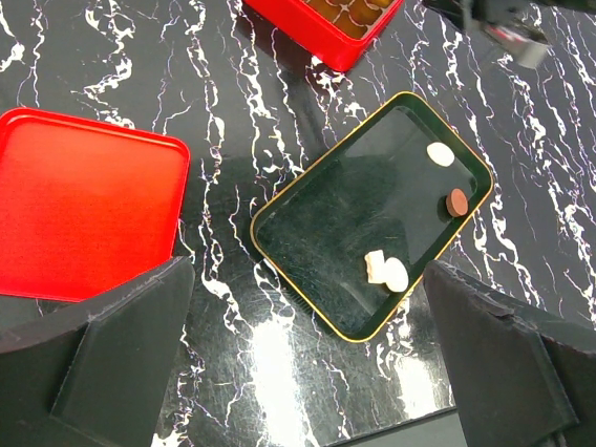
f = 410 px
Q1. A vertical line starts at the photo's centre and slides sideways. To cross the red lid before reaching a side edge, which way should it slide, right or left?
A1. Left.

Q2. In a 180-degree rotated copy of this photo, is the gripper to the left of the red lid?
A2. Yes.

